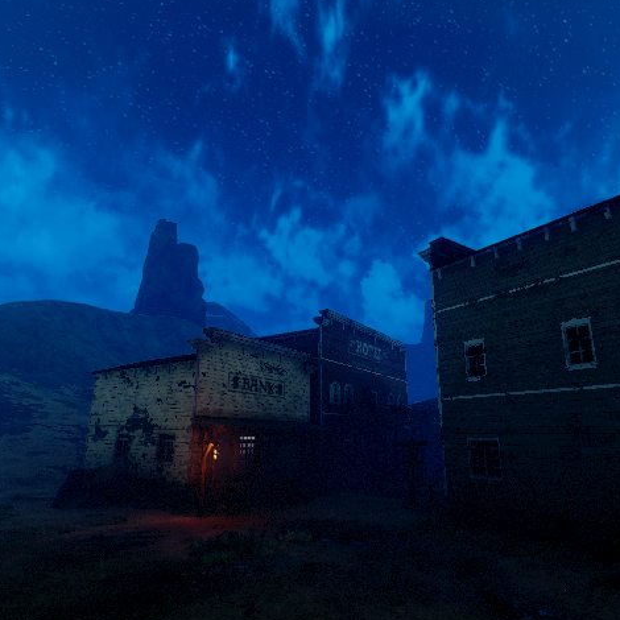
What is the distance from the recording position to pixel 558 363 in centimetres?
1491

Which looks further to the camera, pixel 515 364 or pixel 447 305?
pixel 447 305

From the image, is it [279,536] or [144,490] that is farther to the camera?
[144,490]

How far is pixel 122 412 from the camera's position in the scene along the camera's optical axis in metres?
24.8

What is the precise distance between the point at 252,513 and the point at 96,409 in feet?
45.7

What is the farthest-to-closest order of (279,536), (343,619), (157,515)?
(157,515), (279,536), (343,619)

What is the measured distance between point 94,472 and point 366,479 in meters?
17.1

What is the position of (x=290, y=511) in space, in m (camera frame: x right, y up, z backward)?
(-0.89, -9.32, -19.26)

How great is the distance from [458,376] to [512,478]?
4.42 m

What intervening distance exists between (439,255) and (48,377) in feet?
169

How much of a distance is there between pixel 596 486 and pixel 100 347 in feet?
234

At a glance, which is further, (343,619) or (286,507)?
(286,507)

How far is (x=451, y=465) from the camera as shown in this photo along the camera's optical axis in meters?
17.7

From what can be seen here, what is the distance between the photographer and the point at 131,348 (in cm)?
7818

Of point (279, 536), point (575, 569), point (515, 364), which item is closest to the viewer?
point (575, 569)

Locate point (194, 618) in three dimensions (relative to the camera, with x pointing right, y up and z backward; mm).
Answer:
(-2120, -5658, -7593)

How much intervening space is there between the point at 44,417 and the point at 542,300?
42.3 meters

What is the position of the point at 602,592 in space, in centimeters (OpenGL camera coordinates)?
(663, -644, -948)

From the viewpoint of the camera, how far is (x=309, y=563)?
11032mm

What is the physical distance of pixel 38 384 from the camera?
5002cm

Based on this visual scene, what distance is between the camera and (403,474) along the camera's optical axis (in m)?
33.2

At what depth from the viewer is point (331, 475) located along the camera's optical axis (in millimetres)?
26705

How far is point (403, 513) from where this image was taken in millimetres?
19050
